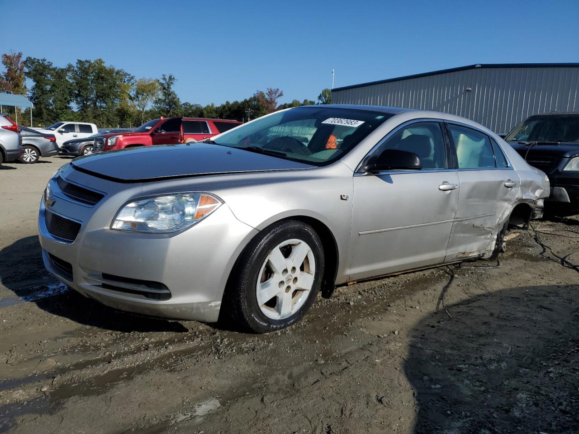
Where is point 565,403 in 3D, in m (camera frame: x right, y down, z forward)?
(1.43, 0.97, 2.41)

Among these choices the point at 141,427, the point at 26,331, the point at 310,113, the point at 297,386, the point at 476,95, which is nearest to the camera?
the point at 141,427

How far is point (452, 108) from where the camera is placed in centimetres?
2208

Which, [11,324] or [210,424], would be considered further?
[11,324]

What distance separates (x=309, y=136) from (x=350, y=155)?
0.54m

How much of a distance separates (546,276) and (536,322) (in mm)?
1357

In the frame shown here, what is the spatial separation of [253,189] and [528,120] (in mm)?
7542

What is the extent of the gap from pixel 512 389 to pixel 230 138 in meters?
2.92

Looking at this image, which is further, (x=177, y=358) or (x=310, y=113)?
(x=310, y=113)

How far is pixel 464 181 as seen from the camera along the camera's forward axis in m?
4.03

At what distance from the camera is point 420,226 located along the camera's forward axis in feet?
12.1

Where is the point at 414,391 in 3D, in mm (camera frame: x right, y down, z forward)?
(667, 935, 2477)

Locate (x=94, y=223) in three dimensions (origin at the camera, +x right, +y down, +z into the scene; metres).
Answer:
(-1.09, 0.04, 2.58)

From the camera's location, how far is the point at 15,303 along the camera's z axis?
132 inches

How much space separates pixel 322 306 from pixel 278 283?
775 millimetres

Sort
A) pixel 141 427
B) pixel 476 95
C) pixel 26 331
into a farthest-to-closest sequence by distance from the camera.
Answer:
pixel 476 95, pixel 26 331, pixel 141 427

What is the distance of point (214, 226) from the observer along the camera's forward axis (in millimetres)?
2586

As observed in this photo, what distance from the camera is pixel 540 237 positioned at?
636 cm

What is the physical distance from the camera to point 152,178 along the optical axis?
272 cm

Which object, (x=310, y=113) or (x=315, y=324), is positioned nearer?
(x=315, y=324)

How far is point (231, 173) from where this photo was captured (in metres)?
2.91

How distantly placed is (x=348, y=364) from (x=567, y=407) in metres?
1.14

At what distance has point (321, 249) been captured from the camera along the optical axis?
3.16 metres
